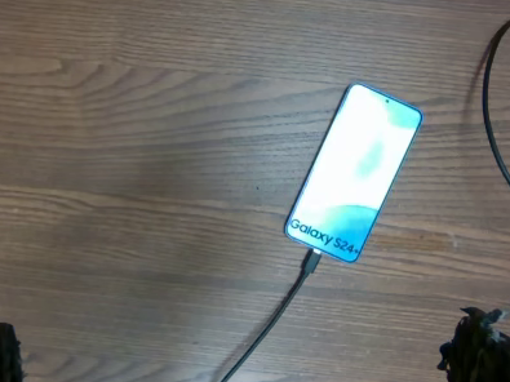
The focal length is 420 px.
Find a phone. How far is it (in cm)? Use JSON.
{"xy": [372, 132], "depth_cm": 39.0}
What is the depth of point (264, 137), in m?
0.40
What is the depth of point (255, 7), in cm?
39.2
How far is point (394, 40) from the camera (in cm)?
39.4
